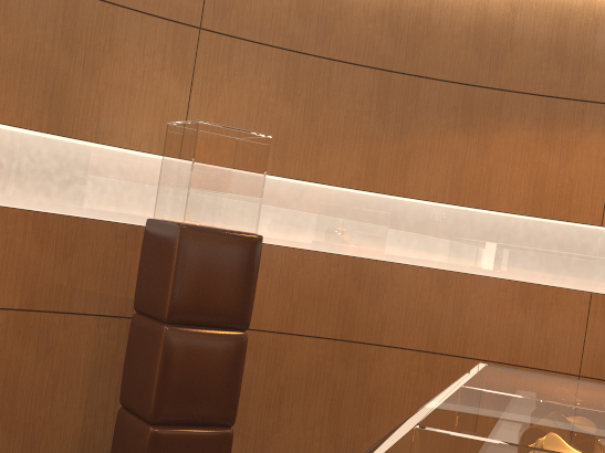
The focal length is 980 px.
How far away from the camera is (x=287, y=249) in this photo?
5.86 m

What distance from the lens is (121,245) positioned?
5.47 m

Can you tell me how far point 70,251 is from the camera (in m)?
5.31

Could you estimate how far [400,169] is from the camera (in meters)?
5.98

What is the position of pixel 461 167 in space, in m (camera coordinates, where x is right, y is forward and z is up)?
(0.98, 5.98, 0.36)

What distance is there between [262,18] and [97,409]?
2.41m

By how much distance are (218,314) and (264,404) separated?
1213mm

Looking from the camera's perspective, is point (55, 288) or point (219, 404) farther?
point (55, 288)

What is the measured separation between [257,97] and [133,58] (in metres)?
0.75

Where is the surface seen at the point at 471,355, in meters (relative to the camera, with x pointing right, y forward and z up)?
(1.04, 5.95, -0.79)

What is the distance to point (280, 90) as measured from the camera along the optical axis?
19.1 feet

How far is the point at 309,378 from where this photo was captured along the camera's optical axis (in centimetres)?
591

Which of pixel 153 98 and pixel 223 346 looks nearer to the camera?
pixel 223 346

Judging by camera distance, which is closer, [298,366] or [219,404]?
[219,404]

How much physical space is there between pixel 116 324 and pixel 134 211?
2.06 feet

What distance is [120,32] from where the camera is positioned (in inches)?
212

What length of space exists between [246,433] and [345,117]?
1978 millimetres

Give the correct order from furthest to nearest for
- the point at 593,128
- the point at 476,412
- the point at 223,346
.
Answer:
the point at 593,128 → the point at 223,346 → the point at 476,412

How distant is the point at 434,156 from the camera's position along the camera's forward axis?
5.99 metres

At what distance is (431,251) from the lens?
19.6 feet

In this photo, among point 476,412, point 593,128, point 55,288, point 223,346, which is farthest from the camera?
point 593,128

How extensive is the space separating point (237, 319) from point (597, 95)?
265 centimetres

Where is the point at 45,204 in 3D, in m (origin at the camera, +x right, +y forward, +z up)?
(-1.32, 5.21, 0.11)
